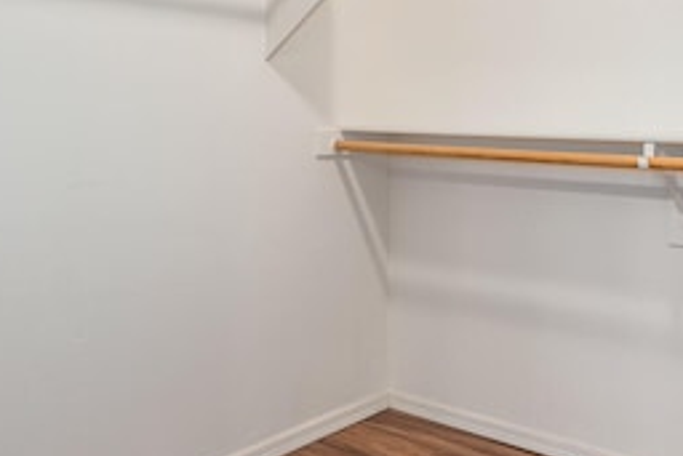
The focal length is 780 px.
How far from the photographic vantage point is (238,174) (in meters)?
2.22

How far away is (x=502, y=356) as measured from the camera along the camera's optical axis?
248 centimetres

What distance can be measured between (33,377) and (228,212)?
623 mm

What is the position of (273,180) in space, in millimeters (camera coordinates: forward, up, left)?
(2313, 149, 192)

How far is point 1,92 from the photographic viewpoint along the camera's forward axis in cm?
173

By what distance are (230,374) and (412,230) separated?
30.3 inches

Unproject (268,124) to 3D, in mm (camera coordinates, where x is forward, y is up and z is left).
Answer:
(2273, 309, 207)

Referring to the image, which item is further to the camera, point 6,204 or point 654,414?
point 654,414

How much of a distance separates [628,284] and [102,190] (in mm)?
1406

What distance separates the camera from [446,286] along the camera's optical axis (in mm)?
2594

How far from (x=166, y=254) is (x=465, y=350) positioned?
103 centimetres

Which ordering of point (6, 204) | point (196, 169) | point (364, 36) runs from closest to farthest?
point (6, 204) → point (196, 169) → point (364, 36)

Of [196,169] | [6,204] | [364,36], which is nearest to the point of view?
[6,204]

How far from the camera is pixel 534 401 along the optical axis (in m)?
2.41

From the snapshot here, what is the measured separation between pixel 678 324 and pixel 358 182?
106 centimetres

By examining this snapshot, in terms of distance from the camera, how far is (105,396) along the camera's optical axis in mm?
2005

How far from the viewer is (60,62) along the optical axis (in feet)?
5.94

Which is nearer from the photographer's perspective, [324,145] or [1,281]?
[1,281]

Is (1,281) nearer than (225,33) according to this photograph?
Yes

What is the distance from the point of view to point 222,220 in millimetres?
2194

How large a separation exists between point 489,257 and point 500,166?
29cm

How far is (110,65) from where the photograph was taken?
6.23ft

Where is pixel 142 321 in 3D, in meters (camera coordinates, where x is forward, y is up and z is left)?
(2.05, -0.22, 0.49)
